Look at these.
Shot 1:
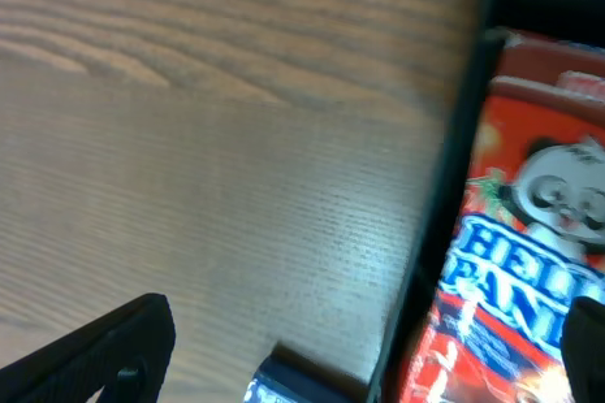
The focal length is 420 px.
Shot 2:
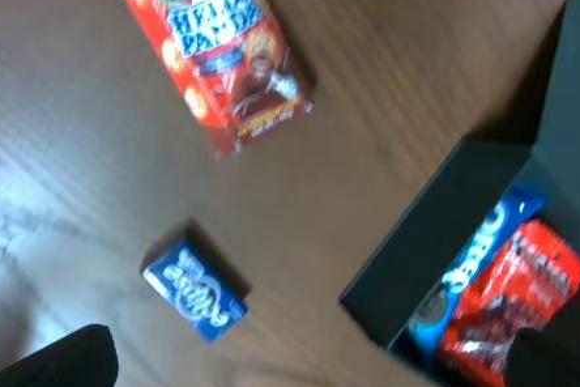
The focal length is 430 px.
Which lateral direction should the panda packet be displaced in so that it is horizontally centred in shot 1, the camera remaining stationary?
Left
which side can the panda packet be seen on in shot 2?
Left
